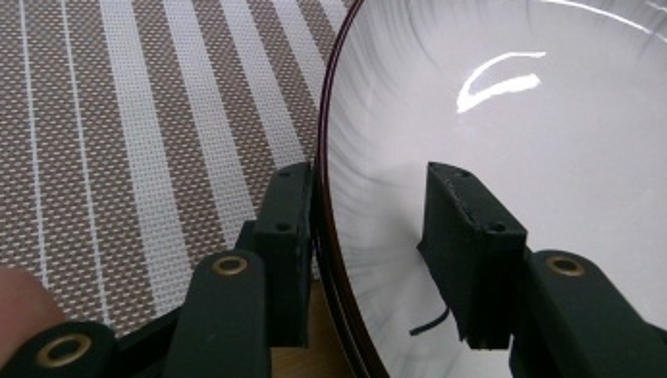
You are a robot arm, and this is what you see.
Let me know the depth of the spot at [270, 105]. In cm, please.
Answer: 15.5 centimeters.
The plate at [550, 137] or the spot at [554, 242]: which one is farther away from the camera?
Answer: The plate at [550, 137].
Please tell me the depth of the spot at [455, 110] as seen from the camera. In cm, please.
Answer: 15.9 centimeters.
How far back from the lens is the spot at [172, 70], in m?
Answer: 0.150 meters.
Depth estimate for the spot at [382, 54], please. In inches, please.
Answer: 5.3 inches.
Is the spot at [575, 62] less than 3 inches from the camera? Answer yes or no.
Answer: No.
